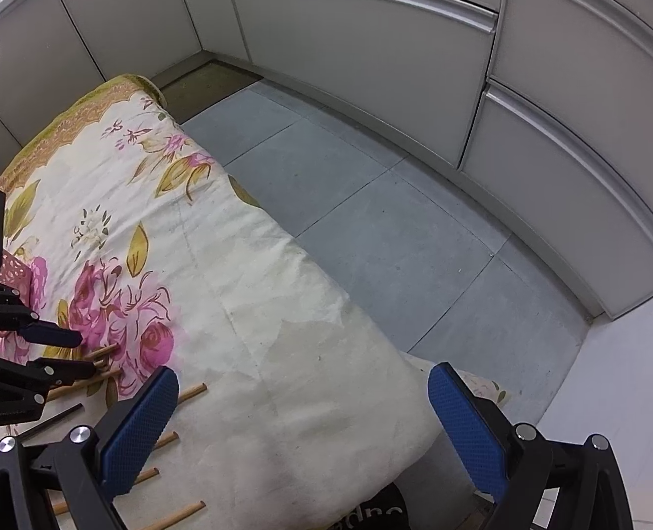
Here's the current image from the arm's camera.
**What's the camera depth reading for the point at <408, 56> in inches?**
about 17.1 inches

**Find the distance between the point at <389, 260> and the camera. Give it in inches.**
about 22.2 inches

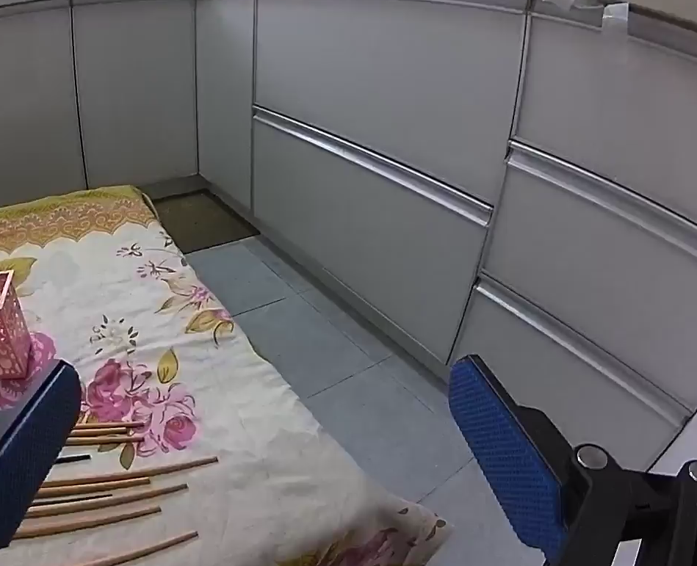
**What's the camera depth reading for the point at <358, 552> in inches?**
about 12.7 inches

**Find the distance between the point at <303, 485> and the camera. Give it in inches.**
about 13.3 inches

